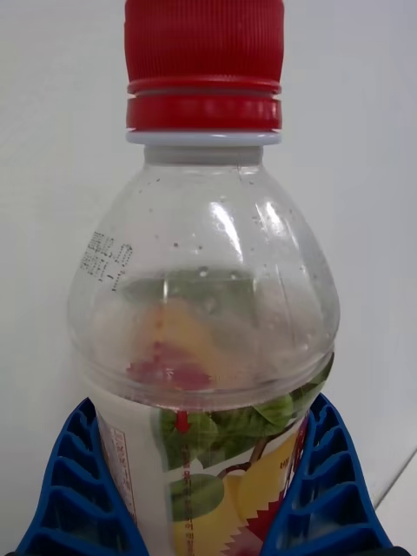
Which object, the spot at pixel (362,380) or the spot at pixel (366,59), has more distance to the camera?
The spot at pixel (362,380)
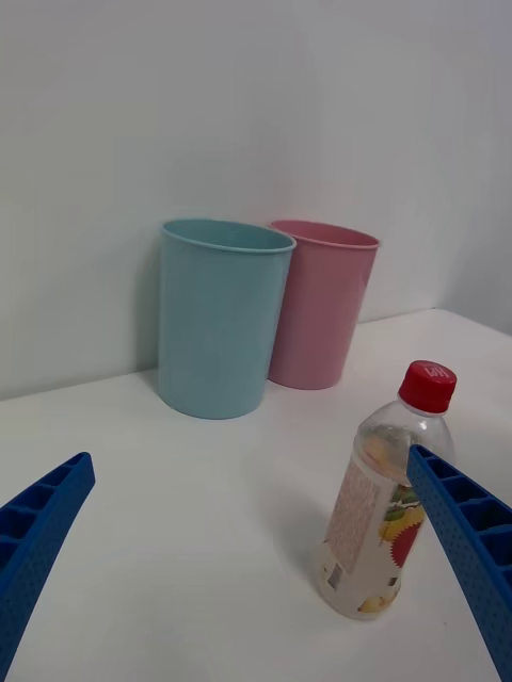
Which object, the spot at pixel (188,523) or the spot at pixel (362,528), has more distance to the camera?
The spot at pixel (188,523)
